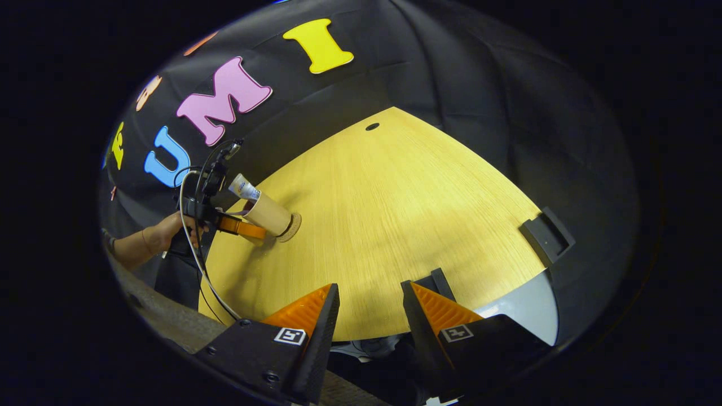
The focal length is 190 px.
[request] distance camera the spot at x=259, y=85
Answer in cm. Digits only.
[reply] 42.0
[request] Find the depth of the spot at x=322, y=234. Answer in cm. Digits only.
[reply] 35.8
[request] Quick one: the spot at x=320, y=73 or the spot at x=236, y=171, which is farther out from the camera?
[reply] spot at x=236, y=171
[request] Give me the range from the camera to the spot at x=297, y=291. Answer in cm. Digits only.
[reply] 29.2
